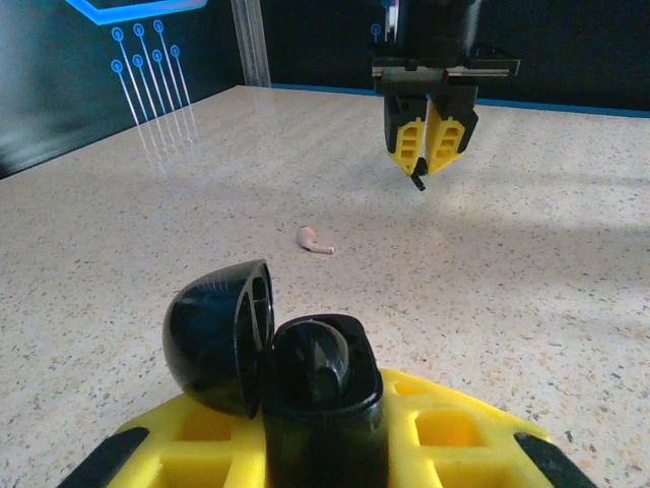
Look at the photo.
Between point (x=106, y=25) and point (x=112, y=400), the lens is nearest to point (x=112, y=400).
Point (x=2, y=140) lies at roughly 470 mm from the camera.
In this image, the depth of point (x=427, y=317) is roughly 242 mm.
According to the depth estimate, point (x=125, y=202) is 398 mm from the camera.
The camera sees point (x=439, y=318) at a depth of 240 mm.
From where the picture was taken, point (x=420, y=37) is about 259 mm away.
